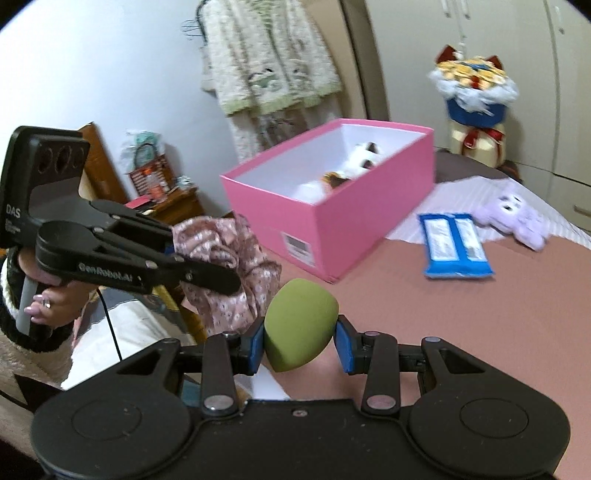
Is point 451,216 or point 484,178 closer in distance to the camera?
point 451,216

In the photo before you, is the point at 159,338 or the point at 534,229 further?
the point at 159,338

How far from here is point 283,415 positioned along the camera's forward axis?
0.05 meters

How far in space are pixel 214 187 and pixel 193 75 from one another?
0.73 metres

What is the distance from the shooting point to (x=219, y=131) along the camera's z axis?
4.936ft

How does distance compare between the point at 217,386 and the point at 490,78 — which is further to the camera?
the point at 490,78

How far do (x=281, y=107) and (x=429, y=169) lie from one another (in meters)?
0.82

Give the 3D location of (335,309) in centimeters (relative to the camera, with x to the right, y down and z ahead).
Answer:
(1.8, 2.4, 13.5)

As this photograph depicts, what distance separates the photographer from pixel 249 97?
0.92m

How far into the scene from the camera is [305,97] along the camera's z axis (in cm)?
104.7

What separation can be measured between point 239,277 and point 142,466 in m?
0.17

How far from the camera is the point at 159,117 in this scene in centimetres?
123.1

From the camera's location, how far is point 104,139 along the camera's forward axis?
1.09 metres

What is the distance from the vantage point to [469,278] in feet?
0.90

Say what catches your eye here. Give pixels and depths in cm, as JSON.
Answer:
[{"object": "green sponge", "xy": [300, 323], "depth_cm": 12.6}]

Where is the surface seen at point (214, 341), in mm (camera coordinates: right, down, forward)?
(-30, 29, 93)

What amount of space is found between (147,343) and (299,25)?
133.3cm

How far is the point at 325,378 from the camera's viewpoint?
234mm
